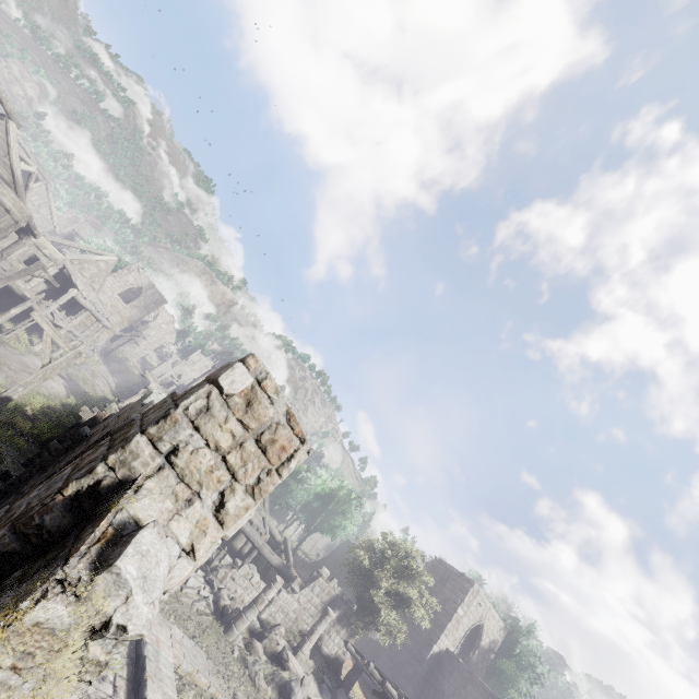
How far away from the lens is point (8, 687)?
197 centimetres

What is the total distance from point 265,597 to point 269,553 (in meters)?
5.14

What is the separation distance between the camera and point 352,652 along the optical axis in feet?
58.5

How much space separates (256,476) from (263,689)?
15176 mm

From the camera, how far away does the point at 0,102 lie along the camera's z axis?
58.1 ft

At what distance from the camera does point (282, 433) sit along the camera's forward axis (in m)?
3.72

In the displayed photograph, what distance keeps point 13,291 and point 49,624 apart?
28.9m

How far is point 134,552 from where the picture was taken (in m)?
2.39

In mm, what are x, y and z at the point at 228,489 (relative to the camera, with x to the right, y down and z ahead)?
(-1194, 1389, 3459)

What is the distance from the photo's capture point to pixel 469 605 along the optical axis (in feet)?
85.1

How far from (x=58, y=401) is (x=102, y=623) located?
87.0 ft

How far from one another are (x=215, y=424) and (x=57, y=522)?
54.5 inches

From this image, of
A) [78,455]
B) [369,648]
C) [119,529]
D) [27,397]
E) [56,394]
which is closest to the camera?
[119,529]

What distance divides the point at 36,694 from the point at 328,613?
1828 cm

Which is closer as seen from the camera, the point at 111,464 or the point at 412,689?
the point at 111,464

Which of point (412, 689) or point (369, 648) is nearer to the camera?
point (412, 689)

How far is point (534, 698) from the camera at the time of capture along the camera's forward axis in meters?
27.7

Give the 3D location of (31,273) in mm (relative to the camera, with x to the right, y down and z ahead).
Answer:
(-17009, -4055, 18672)

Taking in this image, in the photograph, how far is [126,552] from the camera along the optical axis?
7.71 feet

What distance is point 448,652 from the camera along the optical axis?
80.1 ft

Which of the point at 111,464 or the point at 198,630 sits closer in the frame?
the point at 111,464

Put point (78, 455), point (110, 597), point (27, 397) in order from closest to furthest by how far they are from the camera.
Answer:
1. point (110, 597)
2. point (78, 455)
3. point (27, 397)

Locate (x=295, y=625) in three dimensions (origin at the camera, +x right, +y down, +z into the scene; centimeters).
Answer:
(-287, 1466, 1858)
